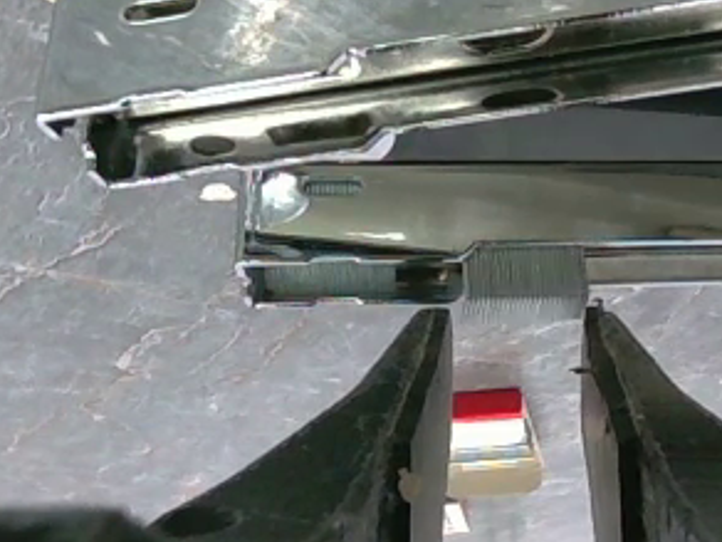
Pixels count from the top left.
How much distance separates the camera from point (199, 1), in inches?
Point (199, 1) sits about 4.0 inches away.
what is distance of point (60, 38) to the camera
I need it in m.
Point (60, 38) sits about 0.105 meters away.
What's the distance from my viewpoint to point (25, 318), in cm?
I'd estimate 24.7 centimeters.
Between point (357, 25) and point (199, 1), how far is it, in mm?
I'd say 17 millimeters.
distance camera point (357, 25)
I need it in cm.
Looks like 9.8 centimeters.
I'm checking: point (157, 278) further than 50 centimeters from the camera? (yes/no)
no
